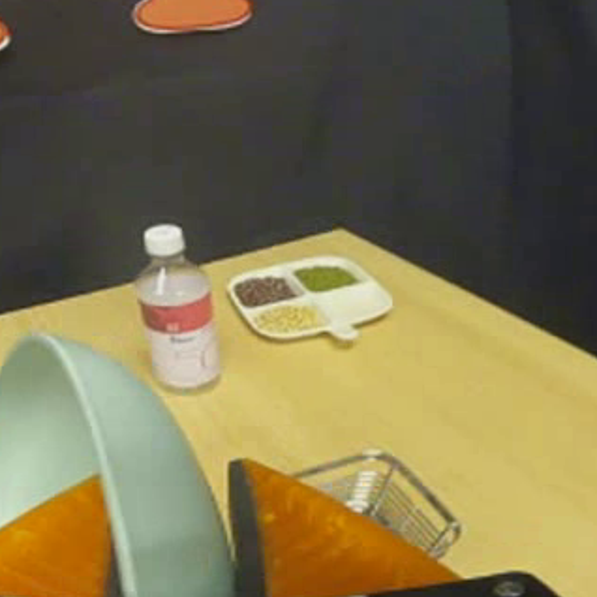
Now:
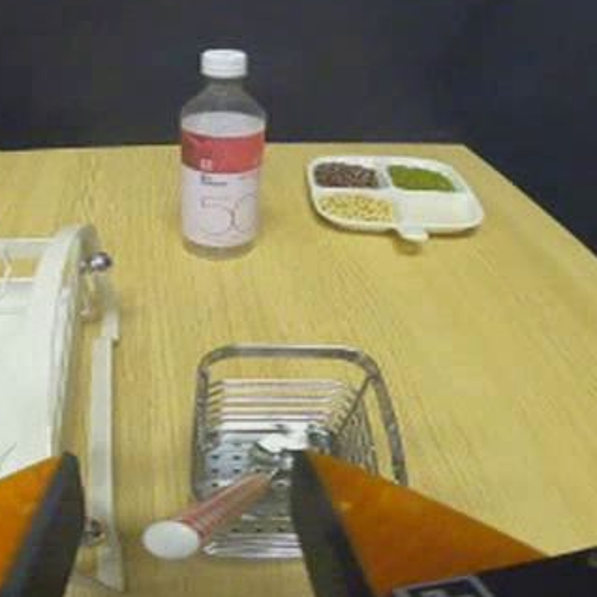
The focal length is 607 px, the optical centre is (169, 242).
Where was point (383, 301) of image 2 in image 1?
[349, 396]
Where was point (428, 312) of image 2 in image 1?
[385, 396]
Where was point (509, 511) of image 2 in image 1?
[518, 529]
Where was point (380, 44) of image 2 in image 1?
[249, 151]
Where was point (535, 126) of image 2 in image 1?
[400, 186]
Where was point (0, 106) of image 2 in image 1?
out of view
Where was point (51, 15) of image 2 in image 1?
out of view
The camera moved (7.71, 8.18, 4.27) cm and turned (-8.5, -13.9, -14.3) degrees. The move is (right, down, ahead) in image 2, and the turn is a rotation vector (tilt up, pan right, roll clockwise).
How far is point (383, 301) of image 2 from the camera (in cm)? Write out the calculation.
Match in image 1: (349, 396)
Lens distortion: too large to triangulate
Depth by eye ≈ 42.4 cm
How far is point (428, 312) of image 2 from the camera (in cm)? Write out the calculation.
Match in image 1: (385, 396)
Lens distortion: too large to triangulate
Depth by eye ≈ 41.0 cm
